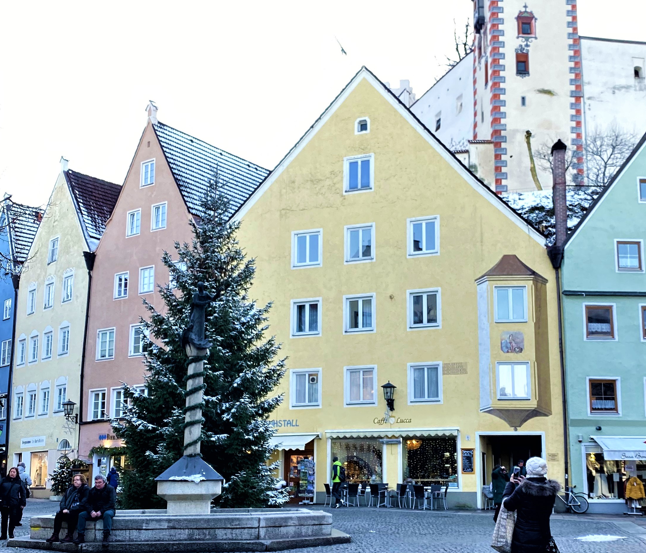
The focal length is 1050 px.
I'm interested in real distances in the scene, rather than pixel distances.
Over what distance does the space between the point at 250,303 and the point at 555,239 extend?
13.7m

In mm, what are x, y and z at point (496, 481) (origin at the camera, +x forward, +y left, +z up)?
(29148, -4778, -5663)

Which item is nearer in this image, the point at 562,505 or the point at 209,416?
the point at 209,416

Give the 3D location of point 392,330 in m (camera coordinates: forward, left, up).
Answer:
(38.43, -2.53, -1.97)

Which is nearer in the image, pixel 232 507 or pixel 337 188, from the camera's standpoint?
pixel 232 507

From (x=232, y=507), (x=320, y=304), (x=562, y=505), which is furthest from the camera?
(x=320, y=304)

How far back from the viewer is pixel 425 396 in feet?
123

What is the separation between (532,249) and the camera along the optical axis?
3753 centimetres

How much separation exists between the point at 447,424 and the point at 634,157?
11843 millimetres

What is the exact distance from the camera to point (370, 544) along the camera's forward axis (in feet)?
66.2

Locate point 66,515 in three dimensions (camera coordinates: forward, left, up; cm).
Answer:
(1861, 443, -413)

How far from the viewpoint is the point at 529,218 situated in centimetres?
4217

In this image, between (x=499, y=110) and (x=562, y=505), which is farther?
(x=499, y=110)

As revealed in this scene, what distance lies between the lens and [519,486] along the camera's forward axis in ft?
34.4

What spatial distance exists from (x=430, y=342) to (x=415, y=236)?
159 inches

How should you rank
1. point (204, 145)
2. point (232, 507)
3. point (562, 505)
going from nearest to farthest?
1. point (232, 507)
2. point (562, 505)
3. point (204, 145)

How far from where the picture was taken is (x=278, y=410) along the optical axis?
1564 inches

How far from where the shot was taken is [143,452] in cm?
2697

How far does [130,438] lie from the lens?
89.0 ft

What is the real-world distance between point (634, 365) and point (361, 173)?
12396mm

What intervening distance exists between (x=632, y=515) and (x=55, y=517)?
731 inches

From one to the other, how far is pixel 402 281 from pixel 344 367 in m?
3.80

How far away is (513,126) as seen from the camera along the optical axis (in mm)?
56711
